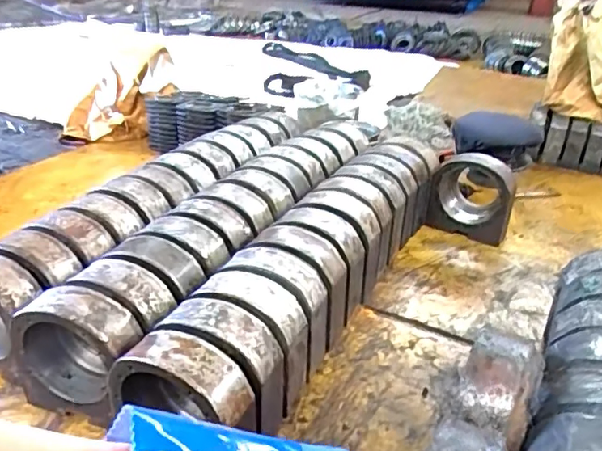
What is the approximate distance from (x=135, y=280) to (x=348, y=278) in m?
0.45

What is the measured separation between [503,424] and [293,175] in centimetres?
90.3

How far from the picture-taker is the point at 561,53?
206.7 cm

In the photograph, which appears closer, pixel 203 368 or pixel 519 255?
pixel 203 368

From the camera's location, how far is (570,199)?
1.82m

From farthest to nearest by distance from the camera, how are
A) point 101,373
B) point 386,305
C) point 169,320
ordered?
1. point 386,305
2. point 101,373
3. point 169,320

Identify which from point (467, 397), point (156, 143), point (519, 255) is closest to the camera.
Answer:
point (467, 397)

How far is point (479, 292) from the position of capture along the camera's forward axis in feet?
4.62

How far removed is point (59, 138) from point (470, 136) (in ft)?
5.16

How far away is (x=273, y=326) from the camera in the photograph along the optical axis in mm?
969

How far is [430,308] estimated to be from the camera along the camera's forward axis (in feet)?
4.41

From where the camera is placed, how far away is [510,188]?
1557mm

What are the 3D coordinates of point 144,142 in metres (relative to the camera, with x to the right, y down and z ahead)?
(-0.643, -0.341, 2.279)

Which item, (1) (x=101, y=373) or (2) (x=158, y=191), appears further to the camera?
(2) (x=158, y=191)

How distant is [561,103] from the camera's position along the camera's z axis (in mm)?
2094

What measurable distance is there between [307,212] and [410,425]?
1.658 feet

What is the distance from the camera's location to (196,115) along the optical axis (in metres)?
2.09

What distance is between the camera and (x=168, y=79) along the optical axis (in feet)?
7.97

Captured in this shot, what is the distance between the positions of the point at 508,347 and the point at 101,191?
961 mm

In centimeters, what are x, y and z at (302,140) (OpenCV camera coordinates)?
(0.4, -25.6, 166.7)

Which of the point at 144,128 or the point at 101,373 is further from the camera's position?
the point at 144,128

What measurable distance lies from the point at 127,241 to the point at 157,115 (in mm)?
1148

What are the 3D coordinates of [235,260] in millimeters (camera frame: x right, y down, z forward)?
(-133, 71, 1119)
